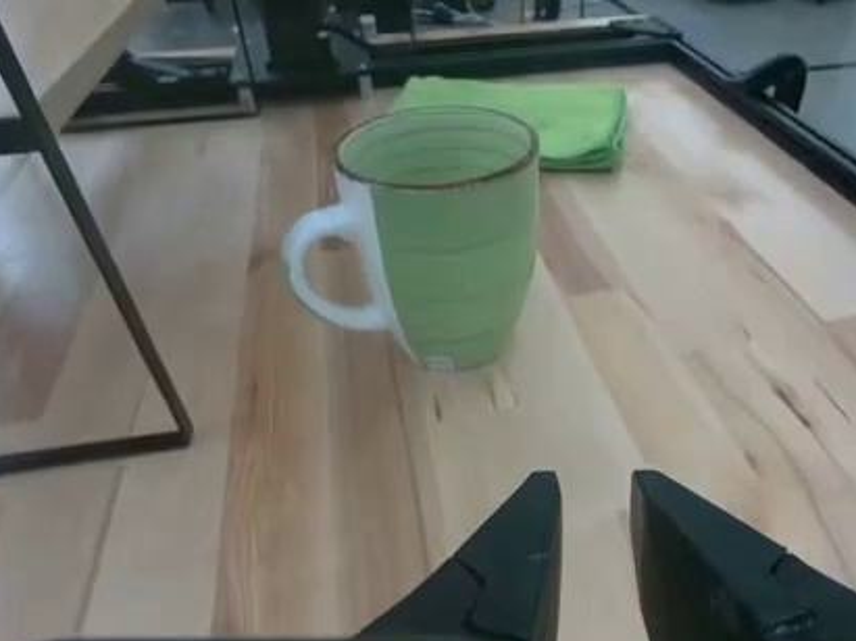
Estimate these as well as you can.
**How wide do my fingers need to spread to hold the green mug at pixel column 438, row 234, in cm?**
Roughly 9.1 centimeters

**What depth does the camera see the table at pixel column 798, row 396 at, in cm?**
Roughly 32.3 centimeters

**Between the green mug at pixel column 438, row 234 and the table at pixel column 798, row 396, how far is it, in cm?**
Roughly 18.6 centimeters

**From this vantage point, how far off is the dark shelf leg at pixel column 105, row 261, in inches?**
Roughly 9.4 inches

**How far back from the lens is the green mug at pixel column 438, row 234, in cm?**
Roughly 27.2 centimeters

